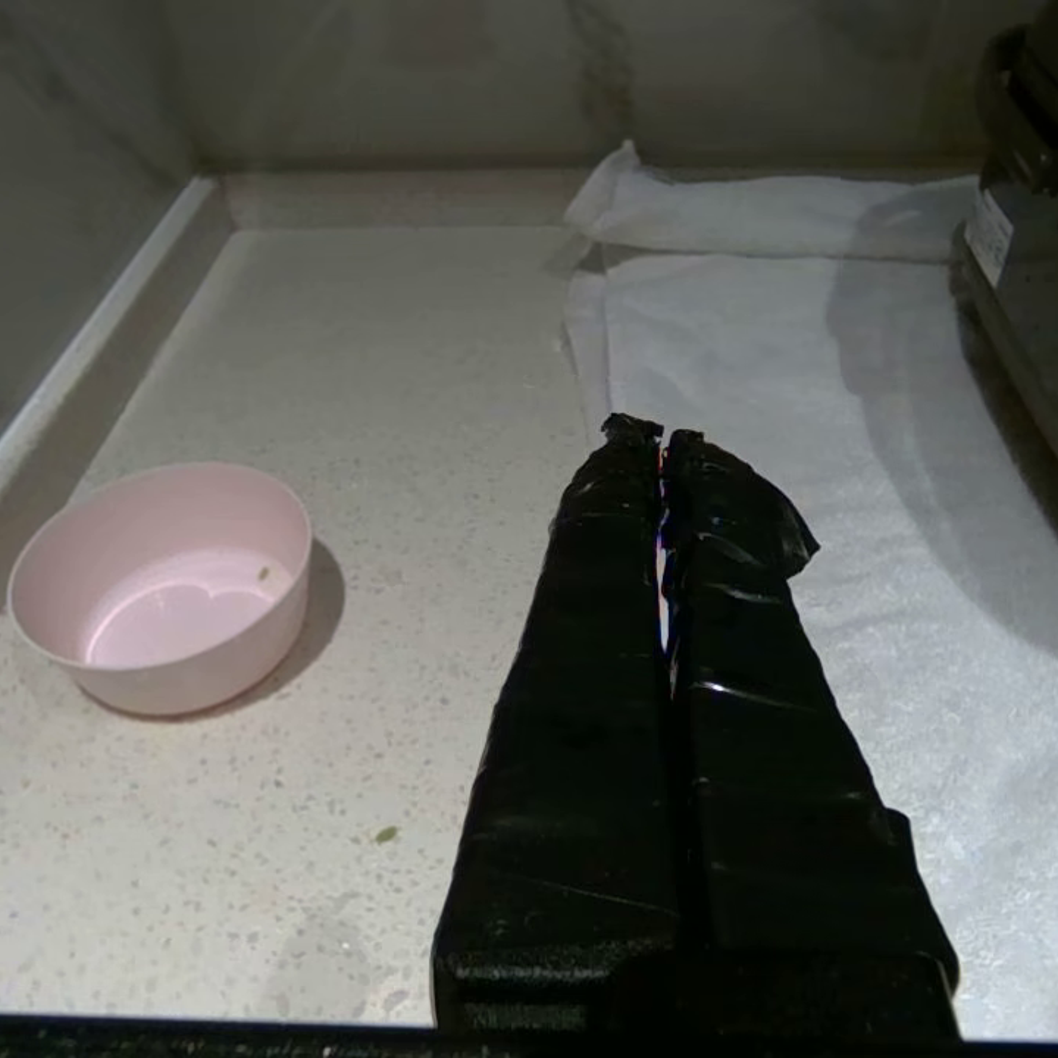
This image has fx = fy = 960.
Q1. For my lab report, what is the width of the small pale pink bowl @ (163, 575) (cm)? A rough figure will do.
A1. approximately 11 cm

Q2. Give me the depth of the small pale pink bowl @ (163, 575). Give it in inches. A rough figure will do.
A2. approximately 17 in

